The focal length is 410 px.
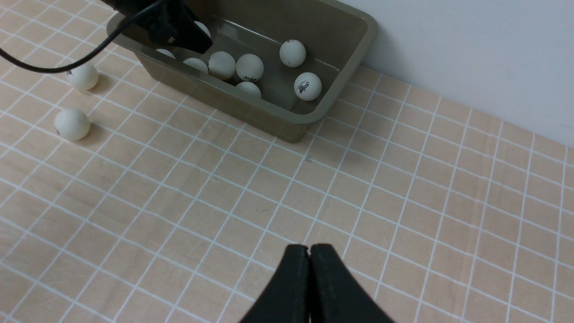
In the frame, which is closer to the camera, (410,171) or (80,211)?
(80,211)

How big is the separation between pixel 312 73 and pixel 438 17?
0.591 ft

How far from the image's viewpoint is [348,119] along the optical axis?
23.04 inches

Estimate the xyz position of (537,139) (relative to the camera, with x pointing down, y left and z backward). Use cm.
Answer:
(-4.3, -35.1, -59.6)

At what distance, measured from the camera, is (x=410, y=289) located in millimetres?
461

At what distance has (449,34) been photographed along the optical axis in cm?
54.7

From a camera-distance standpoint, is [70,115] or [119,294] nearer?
[119,294]

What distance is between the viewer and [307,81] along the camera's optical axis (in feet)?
1.853

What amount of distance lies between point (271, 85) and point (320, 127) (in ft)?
0.329

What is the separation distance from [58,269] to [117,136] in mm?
179

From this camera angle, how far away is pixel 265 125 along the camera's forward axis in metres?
0.533

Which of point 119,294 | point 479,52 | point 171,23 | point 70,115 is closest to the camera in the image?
point 119,294

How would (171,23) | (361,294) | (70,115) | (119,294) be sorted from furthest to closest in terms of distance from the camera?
(70,115)
(171,23)
(119,294)
(361,294)

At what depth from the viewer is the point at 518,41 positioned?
513 millimetres

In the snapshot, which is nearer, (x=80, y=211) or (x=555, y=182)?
(x=80, y=211)

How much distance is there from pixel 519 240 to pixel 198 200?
398mm

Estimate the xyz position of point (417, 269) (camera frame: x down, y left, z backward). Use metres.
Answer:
(0.118, -0.142, -0.474)

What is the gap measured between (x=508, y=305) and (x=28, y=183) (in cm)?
57.8

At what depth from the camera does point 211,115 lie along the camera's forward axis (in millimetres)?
567

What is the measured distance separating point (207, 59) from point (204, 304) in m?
0.363

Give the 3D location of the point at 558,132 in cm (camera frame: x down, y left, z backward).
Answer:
(-5.3, -37.8, -58.8)

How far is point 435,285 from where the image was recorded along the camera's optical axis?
46.6 centimetres

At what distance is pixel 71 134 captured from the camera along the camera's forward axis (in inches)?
19.92
